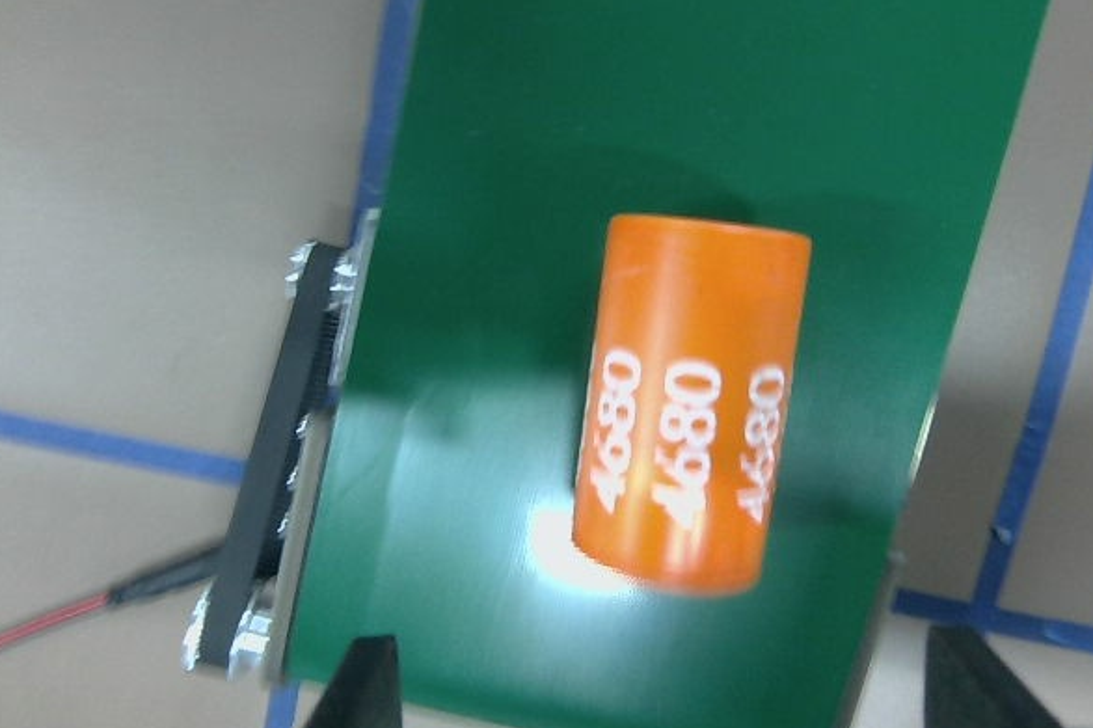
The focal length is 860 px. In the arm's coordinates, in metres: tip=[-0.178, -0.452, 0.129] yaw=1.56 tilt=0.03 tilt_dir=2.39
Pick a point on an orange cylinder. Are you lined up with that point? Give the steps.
Orange cylinder: at (701, 296)
Going straight down, the gripper lands at: (619, 470)
Gap right in the image ≈ 0.012 m
Gap up in the image ≈ 0.065 m
Image right, in the arm's axes = (cos(yaw), sin(yaw)) = (cos(1.56), sin(1.56)) = (0.011, 1.000)
Image up, in the arm's axes = (-sin(yaw), cos(yaw)) = (-1.000, 0.011)
Move = gap right · image right + gap up · image up = 0.012 · (0.011, 1.000) + 0.065 · (-1.000, 0.011) = (-0.065, 0.013) m
Goal = tip + move = (-0.178, -0.452) + (-0.065, 0.013) = (-0.243, -0.439) m
Distance to move = √((-0.065)² + 0.013²) = 0.066 m
Lined up (within 0.02 m)? 0.066 ≥ 0.02, so no
